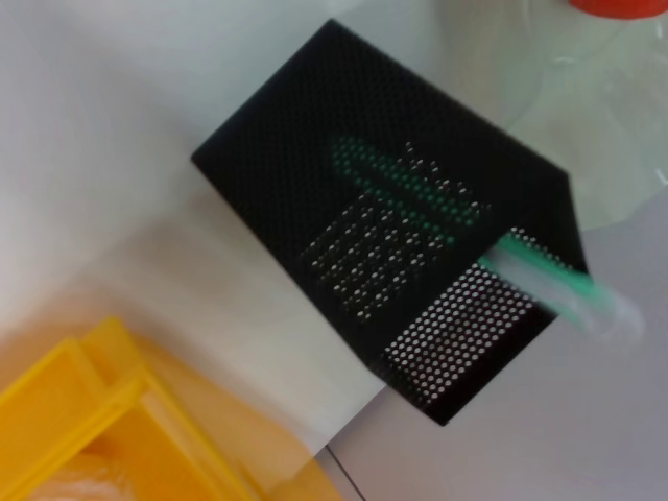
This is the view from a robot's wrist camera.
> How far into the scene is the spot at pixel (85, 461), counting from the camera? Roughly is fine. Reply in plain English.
It's roughly 26 centimetres from the lens.
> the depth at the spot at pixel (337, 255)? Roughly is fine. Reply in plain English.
18 centimetres, roughly.
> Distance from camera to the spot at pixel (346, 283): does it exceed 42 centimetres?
nope
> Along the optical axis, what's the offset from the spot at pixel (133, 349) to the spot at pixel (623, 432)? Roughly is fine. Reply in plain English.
by 16 centimetres
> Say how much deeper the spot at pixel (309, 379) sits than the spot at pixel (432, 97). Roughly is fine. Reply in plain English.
Around 17 centimetres deeper.
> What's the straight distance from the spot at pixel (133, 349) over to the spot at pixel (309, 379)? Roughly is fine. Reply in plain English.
I get 17 centimetres.
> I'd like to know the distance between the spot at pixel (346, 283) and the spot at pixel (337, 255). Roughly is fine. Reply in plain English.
approx 1 centimetre
